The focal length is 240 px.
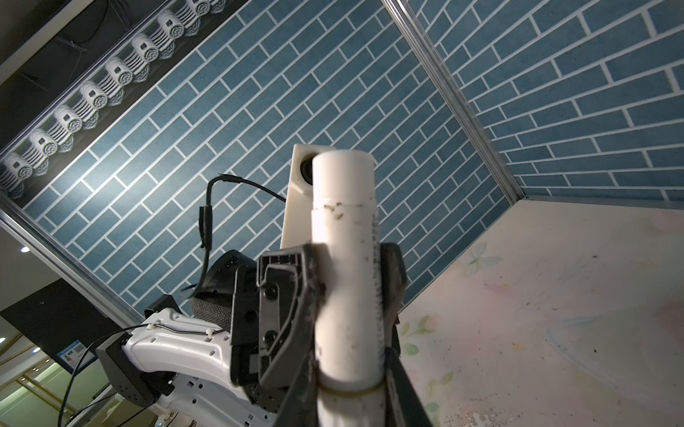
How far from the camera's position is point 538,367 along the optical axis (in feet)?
1.201

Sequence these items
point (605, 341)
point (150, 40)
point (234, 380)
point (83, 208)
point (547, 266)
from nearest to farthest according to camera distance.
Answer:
point (234, 380) → point (605, 341) → point (547, 266) → point (150, 40) → point (83, 208)

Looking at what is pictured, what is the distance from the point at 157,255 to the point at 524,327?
0.843 meters

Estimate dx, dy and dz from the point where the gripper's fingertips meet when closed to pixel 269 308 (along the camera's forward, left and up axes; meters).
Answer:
(0.039, 0.042, 0.006)

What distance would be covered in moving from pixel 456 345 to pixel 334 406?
19.67 inches

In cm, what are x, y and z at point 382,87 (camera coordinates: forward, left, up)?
(66.1, -9.6, 35.1)

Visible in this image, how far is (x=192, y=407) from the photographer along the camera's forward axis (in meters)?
0.352

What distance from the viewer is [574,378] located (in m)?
0.328

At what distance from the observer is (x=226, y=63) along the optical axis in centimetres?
59.1

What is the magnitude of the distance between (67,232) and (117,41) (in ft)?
1.456

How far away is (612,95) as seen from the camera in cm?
39.8

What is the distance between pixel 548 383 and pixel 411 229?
1.441 ft

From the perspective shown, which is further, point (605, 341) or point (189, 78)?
point (189, 78)

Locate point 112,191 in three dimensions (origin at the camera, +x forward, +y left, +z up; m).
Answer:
(0.595, 0.583, 0.074)

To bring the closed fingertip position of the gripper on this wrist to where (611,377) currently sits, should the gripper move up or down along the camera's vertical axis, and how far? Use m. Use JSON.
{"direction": "down", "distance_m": 0.131}

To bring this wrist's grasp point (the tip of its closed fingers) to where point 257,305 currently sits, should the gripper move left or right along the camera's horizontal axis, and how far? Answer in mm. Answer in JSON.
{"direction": "left", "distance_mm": 57}

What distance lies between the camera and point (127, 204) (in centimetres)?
60.5

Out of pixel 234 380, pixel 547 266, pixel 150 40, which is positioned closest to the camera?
pixel 234 380

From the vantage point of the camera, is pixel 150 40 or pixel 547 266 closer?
pixel 547 266

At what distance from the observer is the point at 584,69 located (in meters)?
0.407

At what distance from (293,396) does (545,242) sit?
0.641 metres

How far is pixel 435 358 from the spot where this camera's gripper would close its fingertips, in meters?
0.491

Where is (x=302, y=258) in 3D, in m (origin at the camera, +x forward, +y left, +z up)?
(0.079, 0.015, -0.011)

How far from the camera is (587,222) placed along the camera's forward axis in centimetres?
49.1

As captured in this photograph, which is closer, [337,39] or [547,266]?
[547,266]

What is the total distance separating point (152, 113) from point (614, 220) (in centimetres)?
101.4

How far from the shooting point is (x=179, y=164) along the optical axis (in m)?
0.608
